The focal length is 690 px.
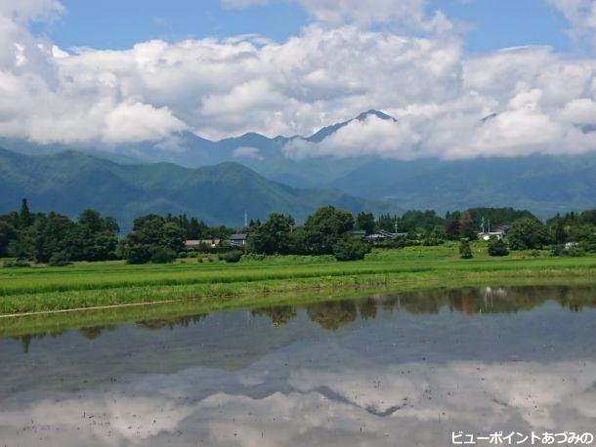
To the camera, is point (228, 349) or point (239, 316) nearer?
point (228, 349)

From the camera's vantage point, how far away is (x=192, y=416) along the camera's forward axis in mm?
18141

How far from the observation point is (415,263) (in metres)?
69.4

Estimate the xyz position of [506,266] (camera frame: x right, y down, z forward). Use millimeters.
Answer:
(18772, 3913, 61844)

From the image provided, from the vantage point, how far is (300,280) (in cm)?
5431

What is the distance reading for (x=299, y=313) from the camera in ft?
128

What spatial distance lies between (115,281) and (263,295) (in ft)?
33.9

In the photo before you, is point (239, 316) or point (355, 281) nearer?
point (239, 316)

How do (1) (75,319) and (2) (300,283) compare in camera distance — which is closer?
(1) (75,319)

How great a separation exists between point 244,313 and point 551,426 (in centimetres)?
2445

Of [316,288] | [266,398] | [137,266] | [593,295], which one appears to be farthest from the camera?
[137,266]

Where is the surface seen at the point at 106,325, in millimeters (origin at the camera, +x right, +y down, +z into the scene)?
(-9737, 5205, 35031)

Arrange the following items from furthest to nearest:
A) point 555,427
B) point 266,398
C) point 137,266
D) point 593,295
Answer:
point 137,266 → point 593,295 → point 266,398 → point 555,427

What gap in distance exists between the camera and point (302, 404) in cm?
1891

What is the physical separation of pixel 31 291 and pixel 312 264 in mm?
35546

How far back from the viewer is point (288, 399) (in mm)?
19453

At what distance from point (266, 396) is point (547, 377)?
28.2ft

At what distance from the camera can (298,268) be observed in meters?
62.6

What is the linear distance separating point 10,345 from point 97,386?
10.0 metres

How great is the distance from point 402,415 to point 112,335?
1819 centimetres

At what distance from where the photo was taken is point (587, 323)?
31.9 meters

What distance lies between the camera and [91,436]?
661 inches

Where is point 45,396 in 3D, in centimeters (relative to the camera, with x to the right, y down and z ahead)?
(-748, 514, 2036)
